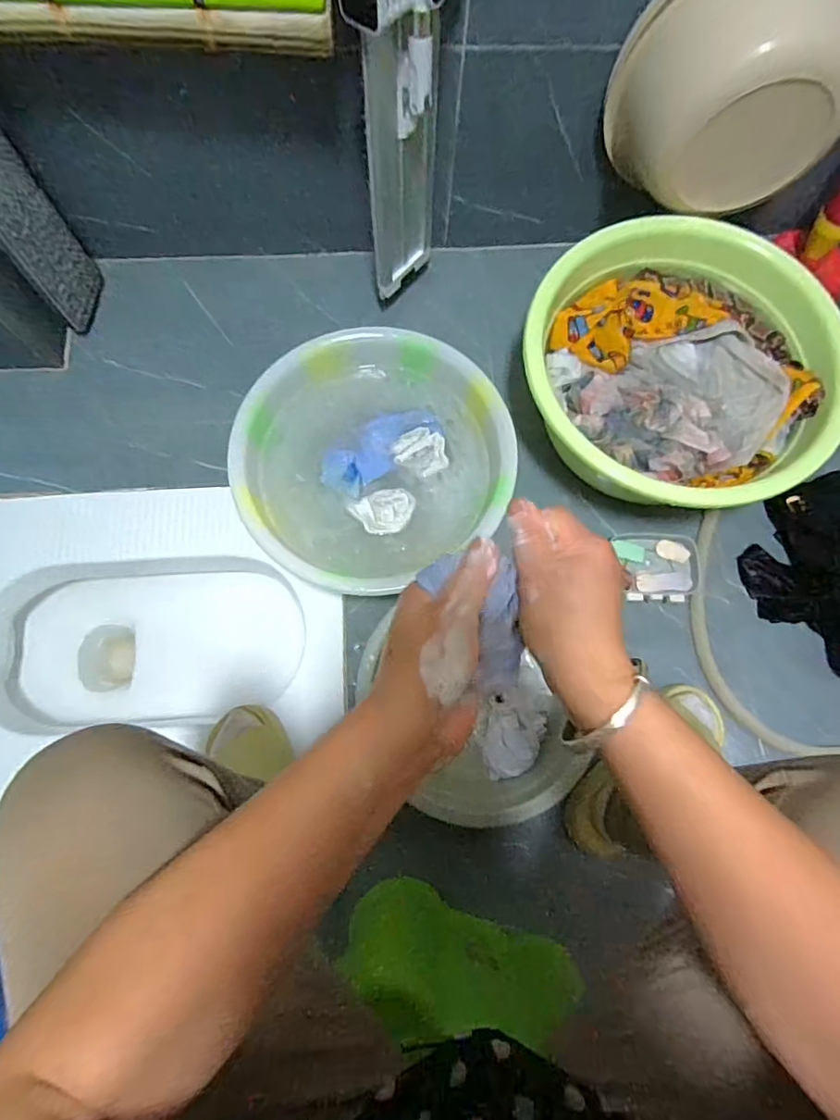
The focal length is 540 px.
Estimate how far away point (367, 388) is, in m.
0.68
